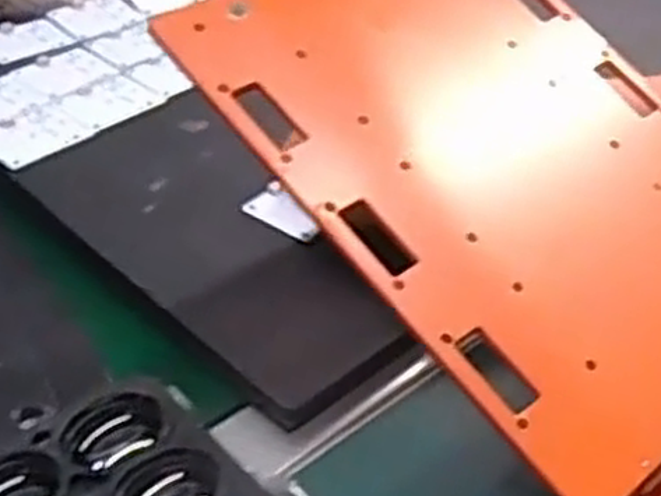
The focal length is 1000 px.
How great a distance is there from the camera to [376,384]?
41.2cm

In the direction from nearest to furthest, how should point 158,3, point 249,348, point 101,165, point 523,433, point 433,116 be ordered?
point 523,433 < point 433,116 < point 249,348 < point 101,165 < point 158,3

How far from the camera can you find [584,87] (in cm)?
39.6

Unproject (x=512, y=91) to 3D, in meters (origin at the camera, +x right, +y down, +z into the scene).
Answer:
(0.071, -0.062, 0.388)

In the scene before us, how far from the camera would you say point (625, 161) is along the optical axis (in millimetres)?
378

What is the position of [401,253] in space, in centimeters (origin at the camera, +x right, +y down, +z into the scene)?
(2.4, 0.2, 33.8)

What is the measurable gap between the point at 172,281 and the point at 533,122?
18.5cm

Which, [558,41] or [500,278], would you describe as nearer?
[500,278]

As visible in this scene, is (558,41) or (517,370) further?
(558,41)

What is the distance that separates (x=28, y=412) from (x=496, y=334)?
7.54 inches

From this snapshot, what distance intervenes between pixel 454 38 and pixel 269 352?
0.15m

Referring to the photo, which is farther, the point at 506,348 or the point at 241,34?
the point at 241,34

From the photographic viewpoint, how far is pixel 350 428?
403 mm

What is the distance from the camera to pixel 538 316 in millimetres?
333

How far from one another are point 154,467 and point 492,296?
0.14 meters

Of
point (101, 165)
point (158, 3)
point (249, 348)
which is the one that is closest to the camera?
point (249, 348)

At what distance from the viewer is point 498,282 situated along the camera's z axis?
33.6cm

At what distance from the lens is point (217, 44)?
375 mm

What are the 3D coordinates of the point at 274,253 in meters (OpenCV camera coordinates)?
(-0.024, 0.002, 0.470)

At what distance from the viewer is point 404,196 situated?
349 mm

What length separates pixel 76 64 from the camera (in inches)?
24.84

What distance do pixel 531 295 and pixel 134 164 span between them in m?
0.28

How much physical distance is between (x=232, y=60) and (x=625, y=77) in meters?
0.16
